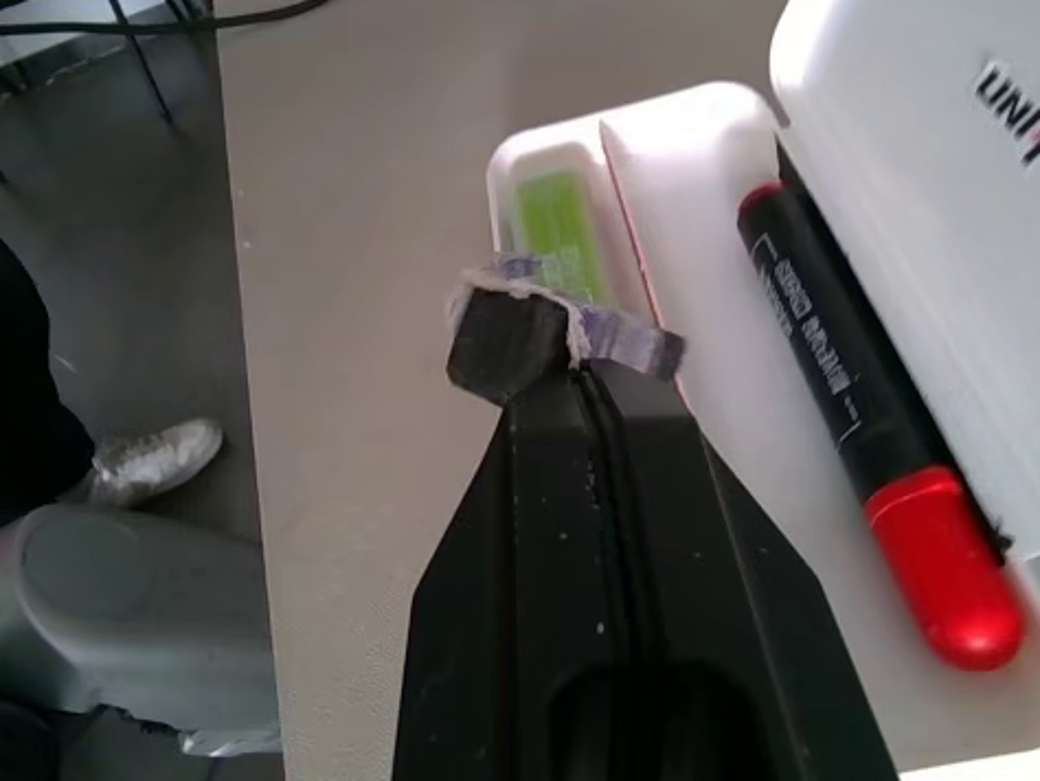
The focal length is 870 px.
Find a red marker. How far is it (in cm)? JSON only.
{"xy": [951, 578], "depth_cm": 15.5}
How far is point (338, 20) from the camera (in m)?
0.42
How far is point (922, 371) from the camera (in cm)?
18.9
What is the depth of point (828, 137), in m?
0.23
